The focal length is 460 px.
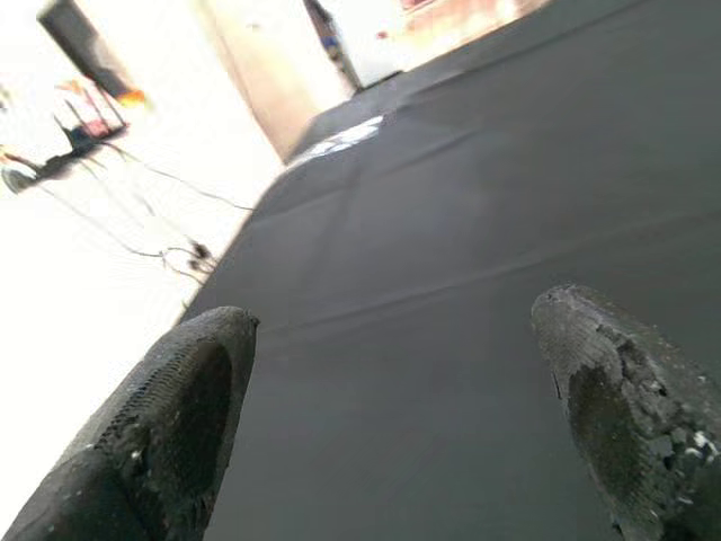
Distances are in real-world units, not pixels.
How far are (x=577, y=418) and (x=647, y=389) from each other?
0.076 ft

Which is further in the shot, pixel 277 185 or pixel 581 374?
pixel 277 185

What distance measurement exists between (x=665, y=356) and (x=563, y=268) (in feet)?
0.564

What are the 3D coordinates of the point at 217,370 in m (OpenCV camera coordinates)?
(-0.024, 0.018, 0.078)

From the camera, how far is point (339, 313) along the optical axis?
10.94 inches

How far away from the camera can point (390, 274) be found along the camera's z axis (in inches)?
11.38

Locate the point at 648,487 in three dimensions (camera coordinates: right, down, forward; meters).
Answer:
(0.040, 0.031, 0.064)

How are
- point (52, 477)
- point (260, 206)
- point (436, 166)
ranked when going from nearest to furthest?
point (52, 477) < point (436, 166) < point (260, 206)

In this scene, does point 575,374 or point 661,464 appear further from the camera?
point 575,374

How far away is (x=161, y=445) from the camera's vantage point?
6.3 cm

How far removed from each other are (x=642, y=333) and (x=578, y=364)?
0.014 m

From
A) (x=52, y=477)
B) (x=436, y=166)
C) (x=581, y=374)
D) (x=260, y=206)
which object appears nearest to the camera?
(x=52, y=477)

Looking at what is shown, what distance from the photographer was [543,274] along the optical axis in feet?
0.755

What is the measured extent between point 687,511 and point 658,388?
0.016 metres

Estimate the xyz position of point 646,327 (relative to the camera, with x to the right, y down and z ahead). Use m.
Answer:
(0.045, 0.010, 0.073)

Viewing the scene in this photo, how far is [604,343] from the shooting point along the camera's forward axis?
72mm

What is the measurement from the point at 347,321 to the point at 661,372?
8.30 inches

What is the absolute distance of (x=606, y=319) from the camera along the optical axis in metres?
0.075

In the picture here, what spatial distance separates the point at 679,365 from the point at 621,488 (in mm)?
22

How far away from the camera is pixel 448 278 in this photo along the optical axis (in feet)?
0.853

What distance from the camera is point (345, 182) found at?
46.5 centimetres

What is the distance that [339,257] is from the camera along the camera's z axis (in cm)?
34.1

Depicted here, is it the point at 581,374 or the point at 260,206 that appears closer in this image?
the point at 581,374
